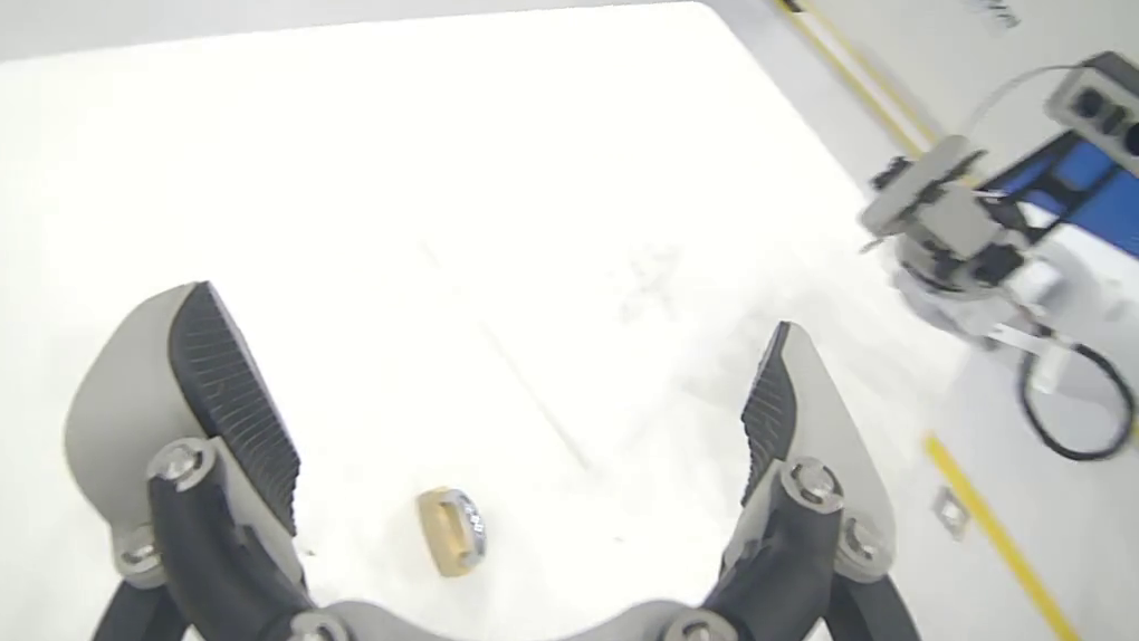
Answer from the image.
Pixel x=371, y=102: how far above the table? 0.0 cm
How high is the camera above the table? 31.5 cm
